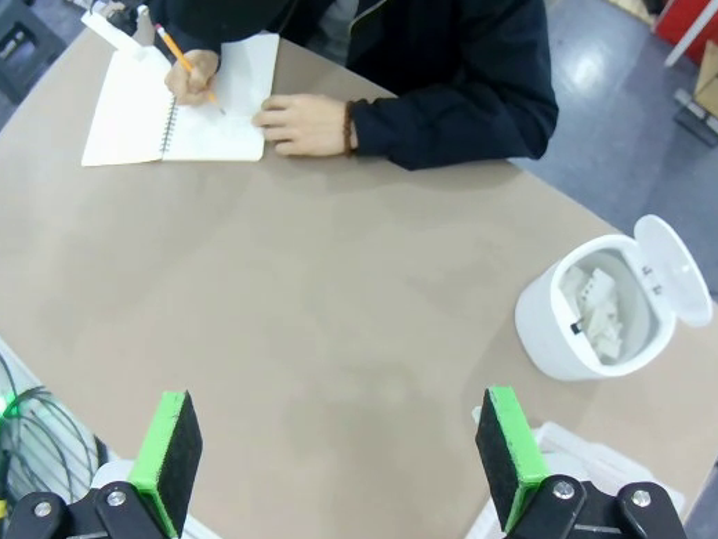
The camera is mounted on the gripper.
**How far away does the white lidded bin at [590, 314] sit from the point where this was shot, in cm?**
51.9 centimetres

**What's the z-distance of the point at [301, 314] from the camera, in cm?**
59.1 centimetres

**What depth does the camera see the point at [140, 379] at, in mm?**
579 millimetres

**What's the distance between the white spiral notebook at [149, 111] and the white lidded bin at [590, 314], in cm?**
64.7 centimetres

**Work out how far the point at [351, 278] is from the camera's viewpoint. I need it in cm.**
59.9 centimetres

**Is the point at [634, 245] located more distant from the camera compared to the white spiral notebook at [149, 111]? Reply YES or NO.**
NO

